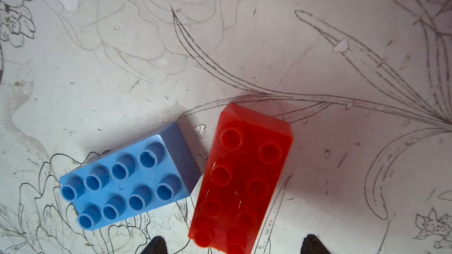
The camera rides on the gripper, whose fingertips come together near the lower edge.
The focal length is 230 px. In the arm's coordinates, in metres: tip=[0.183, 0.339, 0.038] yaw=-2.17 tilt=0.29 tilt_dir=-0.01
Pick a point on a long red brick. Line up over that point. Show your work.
Long red brick: at (240, 181)
Where the gripper would land: (238, 233)
Error right in the image ≈ 0.002 m
Error up in the image ≈ 0.024 m
Image right, in the arm's axes = (cos(yaw), sin(yaw)) = (cos(-2.17), sin(-2.17)) = (-0.564, -0.826)
Image up, in the arm's axes = (-sin(yaw), cos(yaw)) = (0.826, -0.564)
Move = error right · image right + error up · image up = 0.002 · (-0.564, -0.826) + 0.024 · (0.826, -0.564) = (0.019, -0.015) m
Goal = tip + move = (0.183, 0.339) + (0.019, -0.015) = (0.202, 0.324) m
Distance to move = √(0.019² + (-0.015)²) = 0.024 m
Already lined up (within 0.02 m)? 0.024 ≥ 0.02, so no
